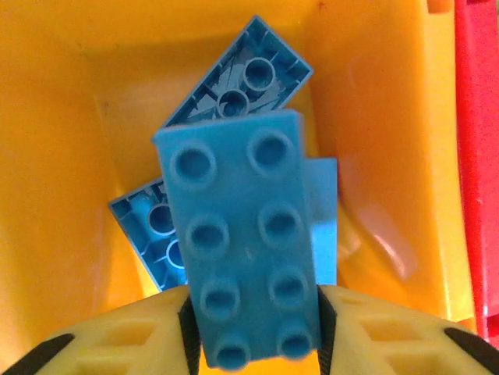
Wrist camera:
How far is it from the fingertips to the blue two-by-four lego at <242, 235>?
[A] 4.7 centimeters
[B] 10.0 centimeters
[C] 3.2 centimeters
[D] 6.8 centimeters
[C] 3.2 centimeters
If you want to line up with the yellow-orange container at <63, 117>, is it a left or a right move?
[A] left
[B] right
[A] left
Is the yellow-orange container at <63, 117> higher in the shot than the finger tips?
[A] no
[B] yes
[B] yes
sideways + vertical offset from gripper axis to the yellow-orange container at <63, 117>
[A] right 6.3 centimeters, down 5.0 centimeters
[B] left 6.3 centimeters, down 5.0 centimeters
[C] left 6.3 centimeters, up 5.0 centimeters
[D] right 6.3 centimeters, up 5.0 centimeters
[C] left 6.3 centimeters, up 5.0 centimeters
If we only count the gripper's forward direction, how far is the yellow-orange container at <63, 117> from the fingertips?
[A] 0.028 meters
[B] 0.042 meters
[A] 0.028 meters
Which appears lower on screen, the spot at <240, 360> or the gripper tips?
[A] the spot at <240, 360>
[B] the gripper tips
[A] the spot at <240, 360>
